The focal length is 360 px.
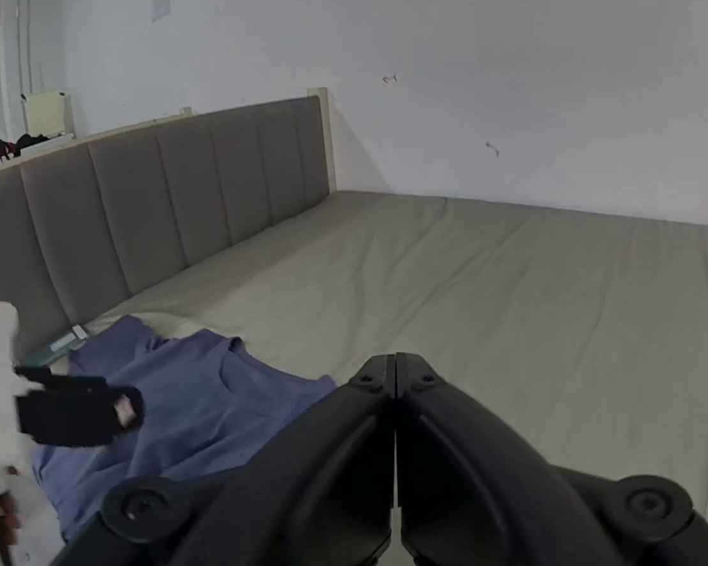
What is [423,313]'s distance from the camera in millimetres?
593

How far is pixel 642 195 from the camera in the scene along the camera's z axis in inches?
30.25

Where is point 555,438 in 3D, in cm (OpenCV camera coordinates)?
(21.8, 18.8, 34.9)

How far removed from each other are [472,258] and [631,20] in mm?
762

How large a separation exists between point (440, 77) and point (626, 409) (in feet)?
3.178

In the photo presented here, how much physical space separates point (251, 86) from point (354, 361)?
4.271 ft

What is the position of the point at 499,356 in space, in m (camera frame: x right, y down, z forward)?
(0.201, 0.110, 0.483)

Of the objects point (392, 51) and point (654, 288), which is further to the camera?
point (392, 51)

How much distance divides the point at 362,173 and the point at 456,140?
37.2 centimetres

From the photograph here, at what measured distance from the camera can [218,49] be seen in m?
1.335

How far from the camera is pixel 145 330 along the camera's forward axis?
2.002ft

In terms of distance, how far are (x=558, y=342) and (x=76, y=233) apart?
0.883 meters

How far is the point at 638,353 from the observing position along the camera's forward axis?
41.5cm

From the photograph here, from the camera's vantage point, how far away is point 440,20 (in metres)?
0.830

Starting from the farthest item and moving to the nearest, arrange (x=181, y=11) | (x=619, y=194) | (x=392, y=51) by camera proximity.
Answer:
(x=181, y=11), (x=392, y=51), (x=619, y=194)

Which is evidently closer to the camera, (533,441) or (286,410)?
(533,441)

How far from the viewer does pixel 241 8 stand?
1.163m

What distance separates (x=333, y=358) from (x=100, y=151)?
0.612 metres

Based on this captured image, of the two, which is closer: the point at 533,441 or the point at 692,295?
the point at 533,441

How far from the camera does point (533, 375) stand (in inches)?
17.24

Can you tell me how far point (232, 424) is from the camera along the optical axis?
0.435m

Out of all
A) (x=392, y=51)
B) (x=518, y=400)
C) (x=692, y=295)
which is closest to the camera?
(x=518, y=400)

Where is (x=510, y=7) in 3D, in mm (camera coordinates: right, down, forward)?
(416, -727, 709)
